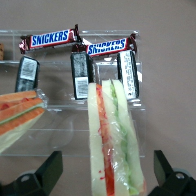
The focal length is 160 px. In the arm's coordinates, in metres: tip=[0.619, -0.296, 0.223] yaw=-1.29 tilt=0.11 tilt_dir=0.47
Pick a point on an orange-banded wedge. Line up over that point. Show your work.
Orange-banded wedge: at (11, 118)
Where the gripper would land: (109, 152)
Offset right in the image ~ -0.121 m
Offset up in the image ~ 0.030 m
Image right, in the arm's axes = (cos(yaw), sin(yaw)) = (cos(-1.29), sin(-1.29)) = (0.277, -0.961)
Image up, in the arm's axes = (-sin(yaw), cos(yaw)) = (0.961, 0.277)
Move = offset right * image right + offset up * image up = -0.121 * (0.277, -0.961) + 0.030 * (0.961, 0.277) = (-0.005, 0.125) m
New position = tip + move = (0.619, -0.296) + (-0.005, 0.125) = (0.614, -0.171) m
Distance to move = sqrt((-0.005)**2 + 0.125**2) = 0.125 m
Lined up before moving (within 0.02 m)? 0.125 >= 0.02, so no
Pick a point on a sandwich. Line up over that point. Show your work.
Sandwich: at (113, 142)
Where the gripper would land: (109, 152)
Offset right in the image ~ 0.003 m
Offset up in the image ~ 0.007 m
Image right, in the arm's axes = (cos(yaw), sin(yaw)) = (cos(-1.29), sin(-1.29)) = (0.277, -0.961)
Image up, in the arm's axes = (-sin(yaw), cos(yaw)) = (0.961, 0.277)
Move = offset right * image right + offset up * image up = 0.003 * (0.277, -0.961) + 0.007 * (0.961, 0.277) = (0.008, -0.001) m
New position = tip + move = (0.619, -0.296) + (0.008, -0.001) = (0.627, -0.297) m
Distance to move = sqrt(0.008**2 + (-0.001)**2) = 0.008 m
Lined up before moving (within 0.02 m)? 0.008 < 0.02, so yes
